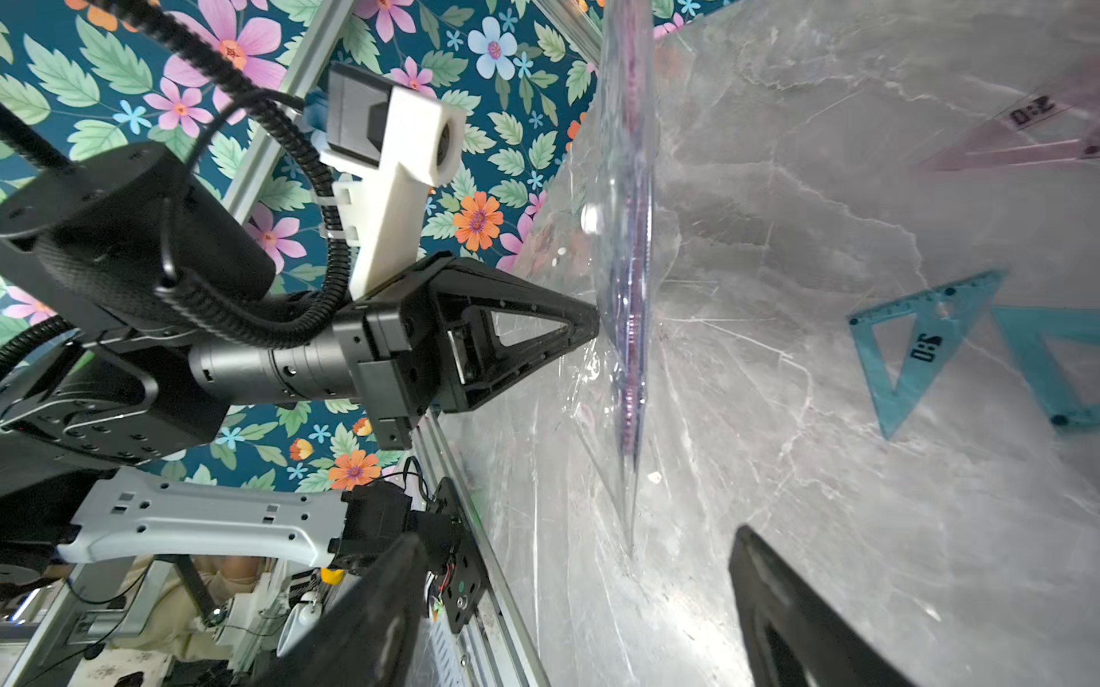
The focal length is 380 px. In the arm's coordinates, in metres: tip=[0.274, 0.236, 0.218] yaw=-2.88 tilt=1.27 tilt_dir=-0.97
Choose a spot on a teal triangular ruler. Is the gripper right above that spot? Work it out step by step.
Teal triangular ruler: at (949, 306)
Where the gripper would land: (851, 609)
Offset right in the image ≈ 0.107 m
Offset up in the image ≈ 0.132 m
Image right, in the arm's axes = (cos(yaw), sin(yaw)) = (cos(-2.88), sin(-2.88)) = (-0.966, -0.259)
Image up, in the arm's axes = (-sin(yaw), cos(yaw)) = (0.259, -0.966)
Move = offset right * image right + offset up * image up = 0.107 * (-0.966, -0.259) + 0.132 * (0.259, -0.966) = (-0.069, -0.155) m
Target = tip + move = (0.274, 0.236) + (-0.069, -0.155) = (0.205, 0.081) m
Distance to move = sqrt((-0.069)^2 + (-0.155)^2) = 0.170 m
Lined up (within 0.02 m)? 0.170 >= 0.02, so no
